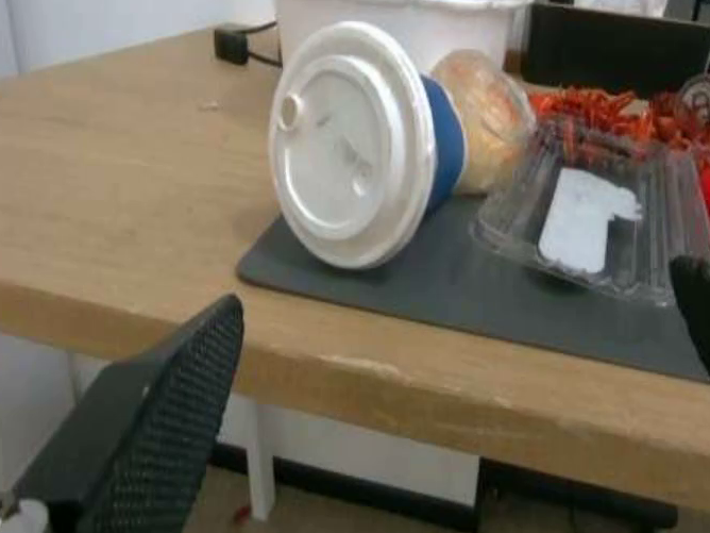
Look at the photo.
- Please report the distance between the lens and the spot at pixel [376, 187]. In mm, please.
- 235 millimetres
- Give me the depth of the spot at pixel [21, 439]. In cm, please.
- 107 centimetres
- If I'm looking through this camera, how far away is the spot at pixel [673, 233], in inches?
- 10 inches
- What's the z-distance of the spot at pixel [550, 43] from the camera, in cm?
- 63 centimetres
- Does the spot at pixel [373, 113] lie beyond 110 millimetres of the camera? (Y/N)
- Y
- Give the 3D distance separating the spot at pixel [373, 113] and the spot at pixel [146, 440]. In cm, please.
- 17 centimetres
